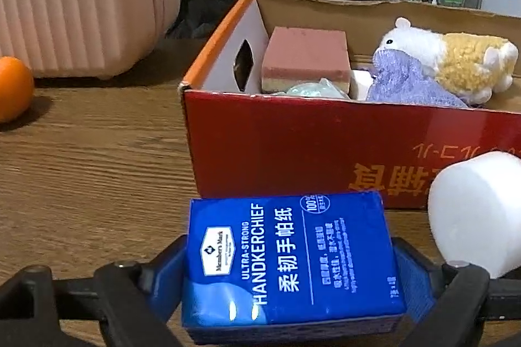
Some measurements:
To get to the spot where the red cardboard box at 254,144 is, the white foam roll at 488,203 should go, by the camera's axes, 10.2 cm to the left, 2.5 cm up and 4.9 cm forward.
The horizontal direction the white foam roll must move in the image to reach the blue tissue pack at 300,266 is left.
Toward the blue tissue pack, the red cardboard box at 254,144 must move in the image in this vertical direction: down.
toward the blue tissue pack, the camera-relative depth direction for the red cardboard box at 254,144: closer
